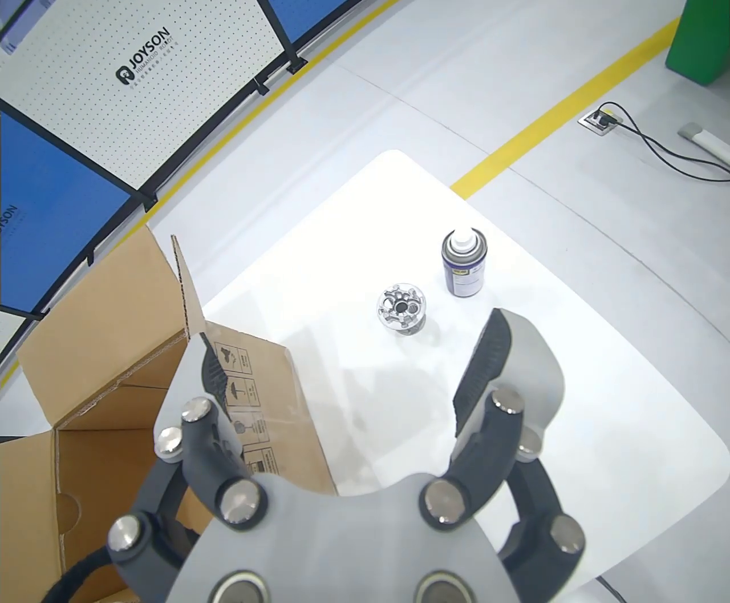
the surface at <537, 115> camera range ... 1107 millimeters.
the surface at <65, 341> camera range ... 319 millimeters.
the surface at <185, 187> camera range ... 1915 millimeters.
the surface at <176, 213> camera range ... 1850 millimeters.
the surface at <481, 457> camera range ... 68 millimeters.
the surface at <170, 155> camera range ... 1914 millimeters.
